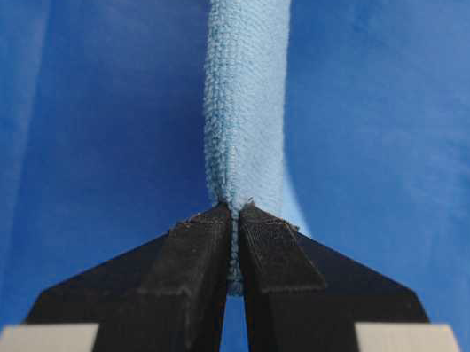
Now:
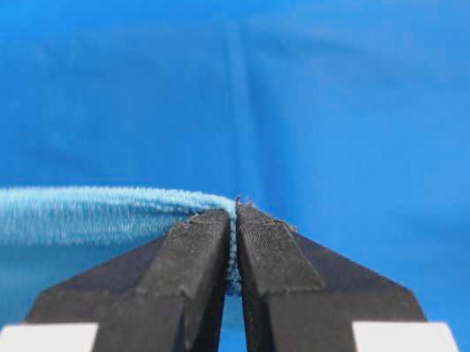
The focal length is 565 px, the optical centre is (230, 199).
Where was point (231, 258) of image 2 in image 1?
moved
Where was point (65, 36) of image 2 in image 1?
out of view
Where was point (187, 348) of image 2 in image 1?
on the gripper
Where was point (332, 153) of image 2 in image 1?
out of view
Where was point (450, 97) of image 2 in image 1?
out of view
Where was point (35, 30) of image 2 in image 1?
out of view
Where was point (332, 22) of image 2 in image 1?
out of view
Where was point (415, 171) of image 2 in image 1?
out of view
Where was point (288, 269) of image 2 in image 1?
on the gripper
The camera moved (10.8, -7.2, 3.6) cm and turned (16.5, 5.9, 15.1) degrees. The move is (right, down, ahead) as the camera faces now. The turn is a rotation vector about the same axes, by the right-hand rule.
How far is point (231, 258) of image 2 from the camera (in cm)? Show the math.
In image 1: it moved, so can't triangulate
Depth by eye ≈ 14.8 cm
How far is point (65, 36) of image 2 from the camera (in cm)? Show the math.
In image 1: out of view, so can't triangulate
Depth by eye ≈ 36.9 cm
